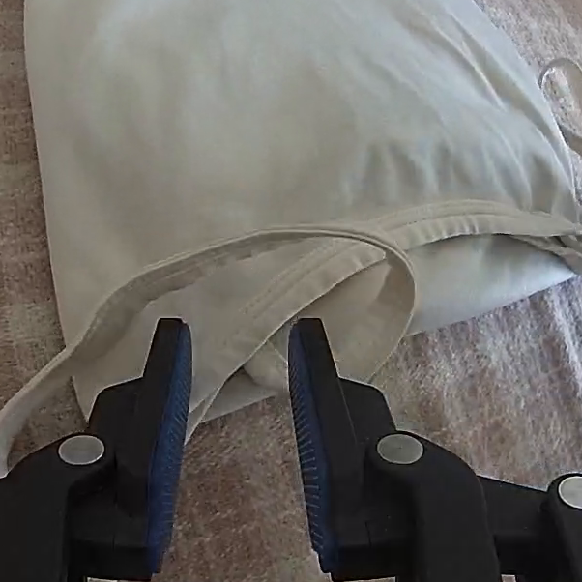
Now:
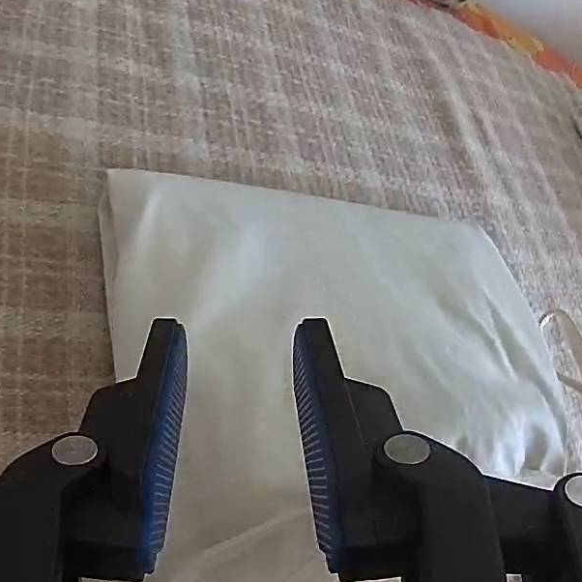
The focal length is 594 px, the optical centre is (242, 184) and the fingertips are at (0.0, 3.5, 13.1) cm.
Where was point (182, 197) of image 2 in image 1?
out of view
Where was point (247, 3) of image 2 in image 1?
out of view
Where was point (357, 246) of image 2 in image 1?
out of view
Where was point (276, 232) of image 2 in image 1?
out of view
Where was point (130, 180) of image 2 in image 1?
out of view
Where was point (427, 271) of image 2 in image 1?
out of view
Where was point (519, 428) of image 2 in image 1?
[514, 152]
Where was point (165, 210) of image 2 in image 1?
out of view
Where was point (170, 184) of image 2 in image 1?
out of view
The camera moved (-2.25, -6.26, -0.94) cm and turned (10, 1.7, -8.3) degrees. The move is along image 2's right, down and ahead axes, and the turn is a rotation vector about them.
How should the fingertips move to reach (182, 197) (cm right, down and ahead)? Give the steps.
In image 1: out of view, so can't triangulate
Depth ≈ 21.0 cm
Right of the camera = (x - centre x) · depth / focal length = (182 - 242) · 21.0 / 594 = -2.1 cm
Down from the camera = (y - centre y) · depth / focal length = (197 - 184) · 21.0 / 594 = 0.5 cm
From the fingertips = (right, down, depth) - fingertips = (-2.1, 0.5, 21.0) - (0.0, 3.5, 13.1) = (-2.1, -3.0, 7.9) cm
If I closed now, would that point be between the fingertips? no
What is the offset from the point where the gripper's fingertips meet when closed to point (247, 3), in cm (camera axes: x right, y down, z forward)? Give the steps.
In image 1: out of view, so can't triangulate
Depth ≈ 32.7 cm
Right of the camera ≈ 0.3 cm
Down from the camera ≈ -10.3 cm
From the fingertips = (right, down, depth) - fingertips = (0.3, -10.3, 32.7) - (0.0, 3.5, 13.1) = (0.3, -13.8, 19.6) cm
If I closed now, would that point be between the fingertips? no
